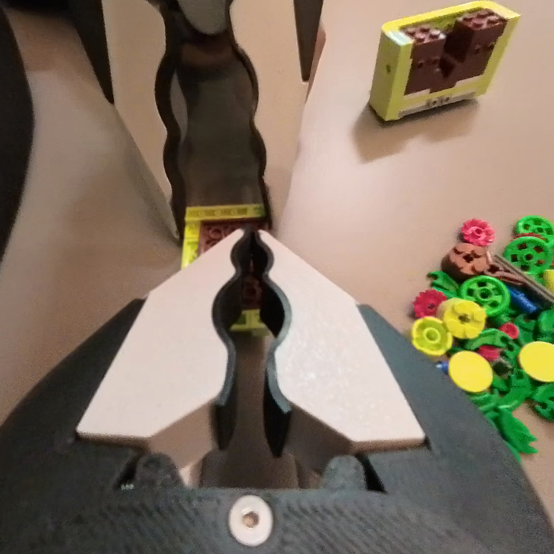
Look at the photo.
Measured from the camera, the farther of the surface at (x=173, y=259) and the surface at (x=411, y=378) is the surface at (x=173, y=259).
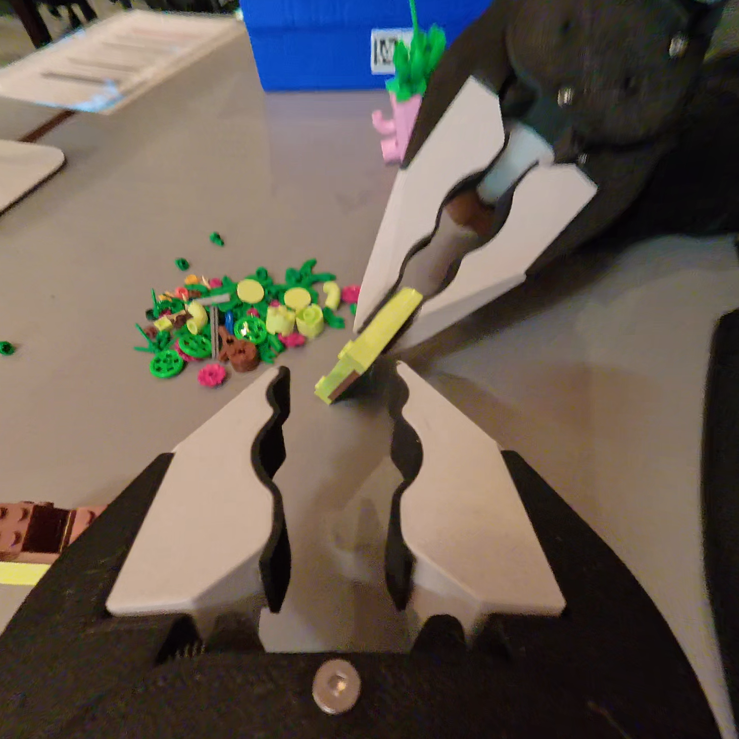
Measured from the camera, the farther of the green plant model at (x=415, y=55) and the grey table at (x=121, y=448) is the green plant model.
